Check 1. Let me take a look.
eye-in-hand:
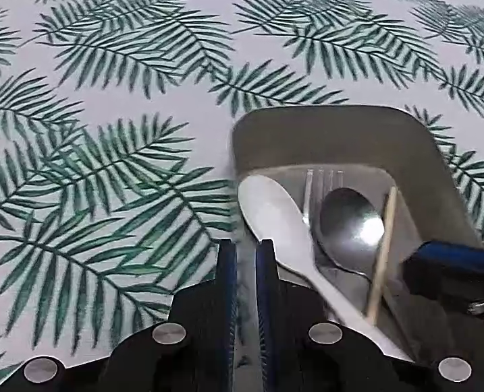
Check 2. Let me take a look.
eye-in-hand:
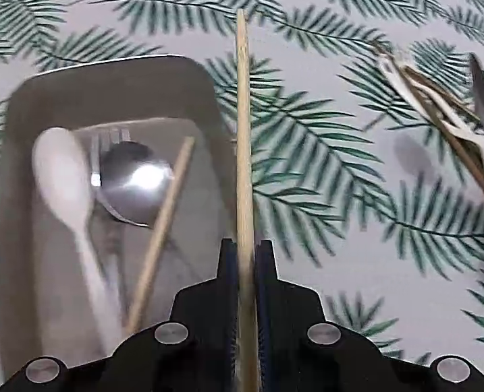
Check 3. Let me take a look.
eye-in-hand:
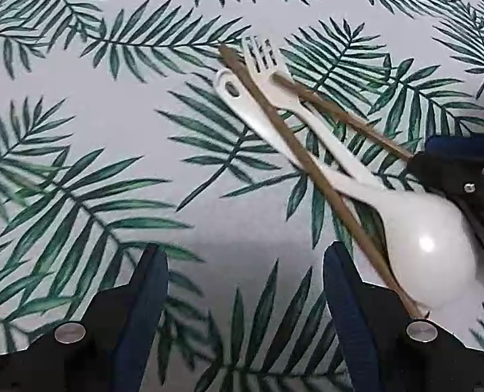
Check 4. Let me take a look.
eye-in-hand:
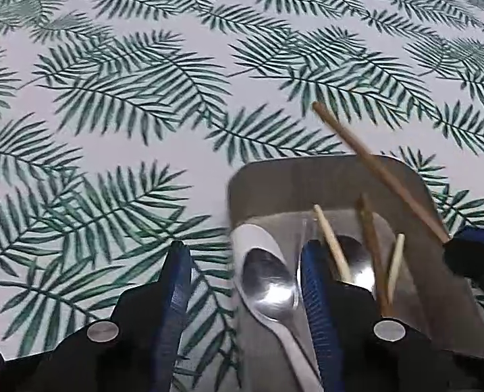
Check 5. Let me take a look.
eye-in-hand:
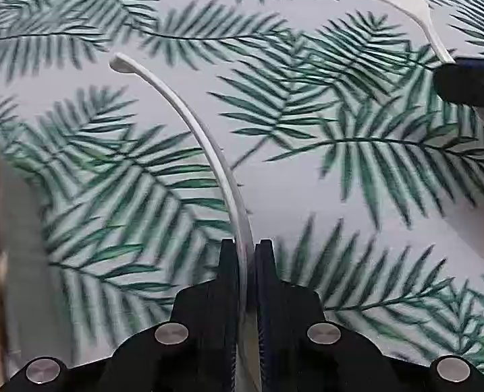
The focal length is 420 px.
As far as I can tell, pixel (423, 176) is 9.0 inches from the camera.
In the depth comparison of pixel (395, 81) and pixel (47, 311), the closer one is pixel (47, 311).
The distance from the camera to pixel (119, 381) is 2.8 inches.
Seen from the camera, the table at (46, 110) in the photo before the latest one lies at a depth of 13.4 inches.
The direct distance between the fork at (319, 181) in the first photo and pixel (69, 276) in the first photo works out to 6.6 inches.
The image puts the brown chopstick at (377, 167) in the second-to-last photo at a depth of 9.8 inches.
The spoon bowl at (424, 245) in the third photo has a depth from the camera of 7.0 inches.
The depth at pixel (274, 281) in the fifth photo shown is 4.1 inches.
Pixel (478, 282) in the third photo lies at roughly 7.4 inches from the camera.
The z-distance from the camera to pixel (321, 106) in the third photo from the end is 9.1 inches.
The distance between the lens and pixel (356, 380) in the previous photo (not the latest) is 2.7 inches.
